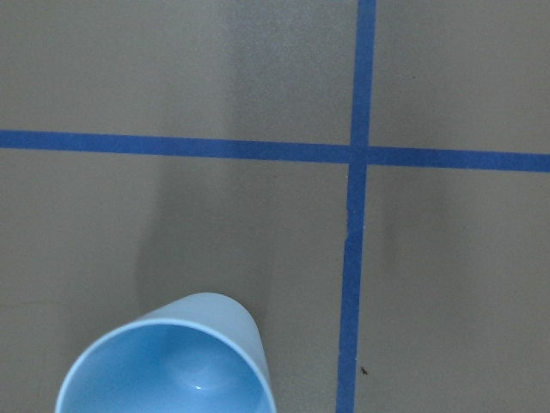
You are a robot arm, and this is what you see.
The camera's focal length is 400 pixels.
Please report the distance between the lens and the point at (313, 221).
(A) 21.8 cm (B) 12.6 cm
A
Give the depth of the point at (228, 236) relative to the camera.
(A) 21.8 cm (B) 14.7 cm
A
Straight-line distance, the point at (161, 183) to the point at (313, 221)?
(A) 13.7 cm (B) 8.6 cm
B
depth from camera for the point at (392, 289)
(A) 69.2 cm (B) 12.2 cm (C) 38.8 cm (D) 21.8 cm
D
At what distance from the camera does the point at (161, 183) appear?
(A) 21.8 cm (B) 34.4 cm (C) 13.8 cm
A
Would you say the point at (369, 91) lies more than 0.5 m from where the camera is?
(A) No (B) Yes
A
